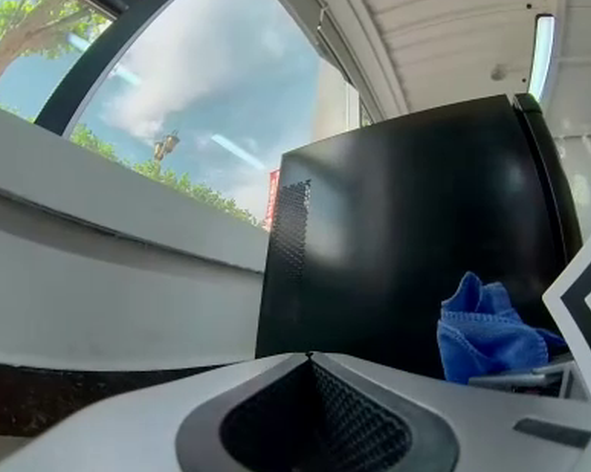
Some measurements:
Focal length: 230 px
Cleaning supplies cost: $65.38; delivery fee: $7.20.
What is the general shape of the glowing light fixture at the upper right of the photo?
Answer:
Long and narrow
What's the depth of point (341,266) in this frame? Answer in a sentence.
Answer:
The z-distance from the camera to point (341,266) is 0.268 m.
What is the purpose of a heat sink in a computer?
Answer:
A heat sink draws heat away from components such as the processor to keep them cool.
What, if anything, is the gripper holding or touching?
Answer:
The gripper does not appear to be holding anything.
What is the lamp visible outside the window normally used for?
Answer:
Lighting outdoor areas
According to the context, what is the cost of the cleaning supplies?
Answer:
The cleaning supplies cost $65.38.
